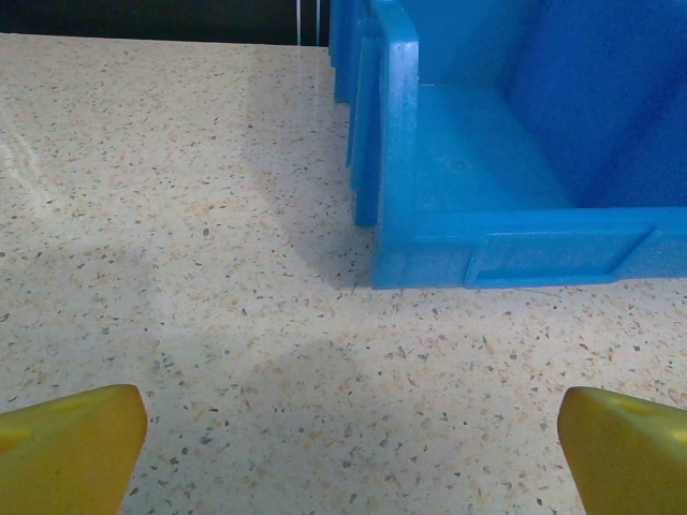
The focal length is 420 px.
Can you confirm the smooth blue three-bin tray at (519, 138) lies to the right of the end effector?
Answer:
Yes
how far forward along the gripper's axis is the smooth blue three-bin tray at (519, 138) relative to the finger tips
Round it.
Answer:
The smooth blue three-bin tray at (519, 138) is 0.24 m ahead.
